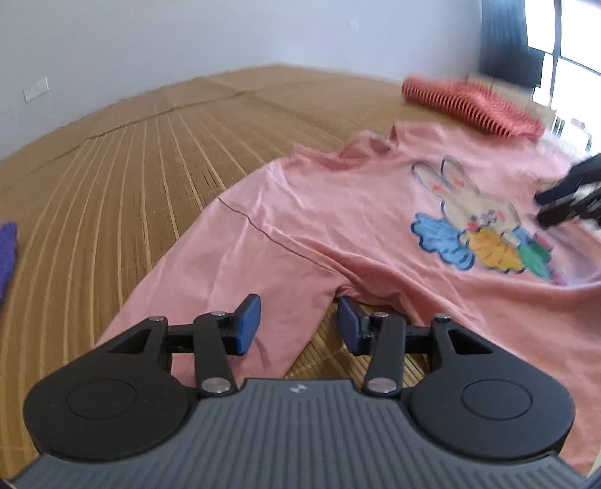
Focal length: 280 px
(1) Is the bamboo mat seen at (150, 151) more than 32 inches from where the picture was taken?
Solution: No
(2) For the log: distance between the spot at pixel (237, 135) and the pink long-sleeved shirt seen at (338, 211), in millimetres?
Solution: That's roughly 249 millimetres.
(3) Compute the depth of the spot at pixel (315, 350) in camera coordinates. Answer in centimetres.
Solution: Somewhere near 14.3 centimetres.
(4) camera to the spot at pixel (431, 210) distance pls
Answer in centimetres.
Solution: It's 22.6 centimetres away.
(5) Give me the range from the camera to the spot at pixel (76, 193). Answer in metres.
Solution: The spot at pixel (76, 193) sits about 0.300 metres away.
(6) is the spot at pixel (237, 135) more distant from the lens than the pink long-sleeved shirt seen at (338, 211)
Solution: Yes
